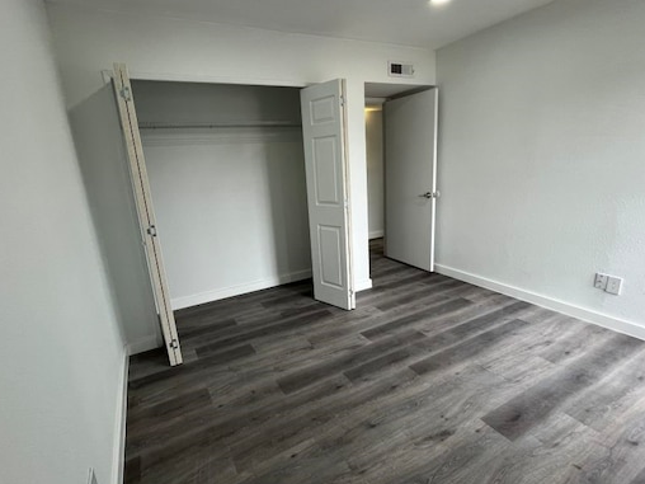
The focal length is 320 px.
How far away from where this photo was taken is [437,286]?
149 inches

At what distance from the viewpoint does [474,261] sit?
375cm

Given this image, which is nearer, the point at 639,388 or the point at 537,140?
the point at 639,388

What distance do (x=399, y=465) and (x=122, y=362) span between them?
2081 mm

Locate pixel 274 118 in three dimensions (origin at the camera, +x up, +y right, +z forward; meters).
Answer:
(1.41, -0.55, 3.69)

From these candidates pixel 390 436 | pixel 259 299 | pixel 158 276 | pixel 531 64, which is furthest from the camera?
pixel 259 299

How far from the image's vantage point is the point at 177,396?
2182 millimetres

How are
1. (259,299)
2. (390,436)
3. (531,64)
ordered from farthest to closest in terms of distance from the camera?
(259,299) → (531,64) → (390,436)

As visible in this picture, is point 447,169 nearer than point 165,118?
No

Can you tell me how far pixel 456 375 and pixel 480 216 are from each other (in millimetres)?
1952

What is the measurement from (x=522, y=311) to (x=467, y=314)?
51cm

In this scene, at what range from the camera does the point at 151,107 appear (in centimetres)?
307

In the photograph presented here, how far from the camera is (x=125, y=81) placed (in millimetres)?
2064

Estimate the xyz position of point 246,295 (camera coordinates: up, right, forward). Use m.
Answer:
(-0.63, -0.90, 3.80)

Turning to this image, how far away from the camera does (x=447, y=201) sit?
394 centimetres

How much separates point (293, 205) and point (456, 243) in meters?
2.00

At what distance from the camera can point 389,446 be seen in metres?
1.76

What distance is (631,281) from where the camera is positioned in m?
2.60

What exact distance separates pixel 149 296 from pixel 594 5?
4180 millimetres

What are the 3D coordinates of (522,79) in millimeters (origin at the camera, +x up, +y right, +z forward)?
(1475, 1807, 3023)

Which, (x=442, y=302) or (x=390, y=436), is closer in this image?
(x=390, y=436)

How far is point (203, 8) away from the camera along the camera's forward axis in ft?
7.72

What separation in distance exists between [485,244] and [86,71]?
12.8 feet
